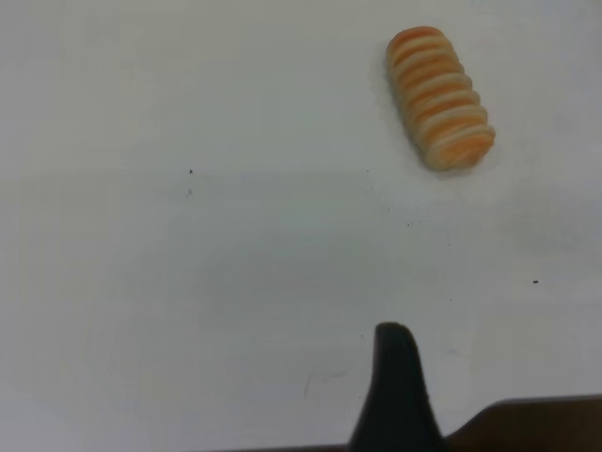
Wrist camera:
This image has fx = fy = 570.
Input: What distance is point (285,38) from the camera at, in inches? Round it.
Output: about 23 inches
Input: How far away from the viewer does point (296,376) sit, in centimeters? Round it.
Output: about 43 centimeters
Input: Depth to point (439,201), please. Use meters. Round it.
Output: about 0.49 meters
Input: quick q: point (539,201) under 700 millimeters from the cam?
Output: yes
